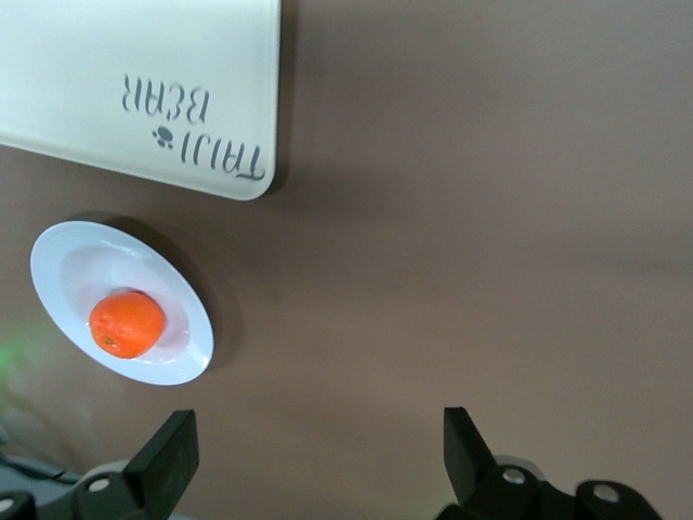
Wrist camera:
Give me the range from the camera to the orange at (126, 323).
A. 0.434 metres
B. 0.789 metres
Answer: A
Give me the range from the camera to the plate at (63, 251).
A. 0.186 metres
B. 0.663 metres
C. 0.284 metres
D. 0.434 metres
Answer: D
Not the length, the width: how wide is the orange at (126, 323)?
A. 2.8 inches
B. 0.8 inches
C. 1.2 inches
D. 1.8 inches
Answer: A
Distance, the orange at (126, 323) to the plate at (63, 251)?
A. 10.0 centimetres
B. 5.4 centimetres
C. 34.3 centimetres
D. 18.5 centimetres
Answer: A
